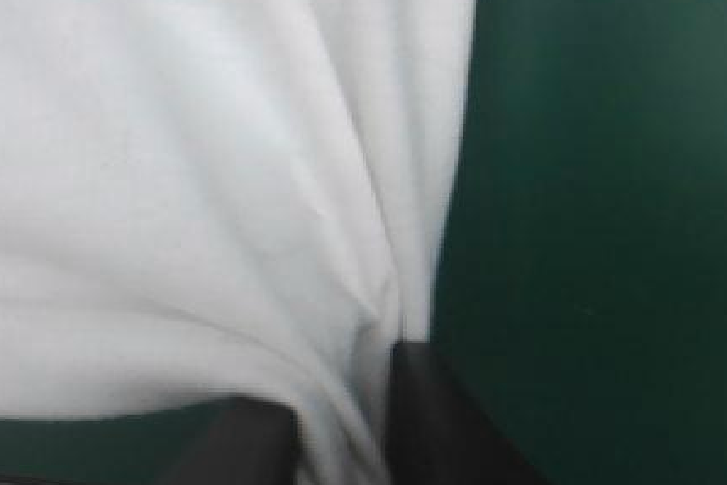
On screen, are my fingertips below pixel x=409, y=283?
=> Yes.
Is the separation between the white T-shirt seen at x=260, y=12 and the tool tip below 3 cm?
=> No.
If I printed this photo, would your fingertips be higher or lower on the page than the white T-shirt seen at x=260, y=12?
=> Lower.
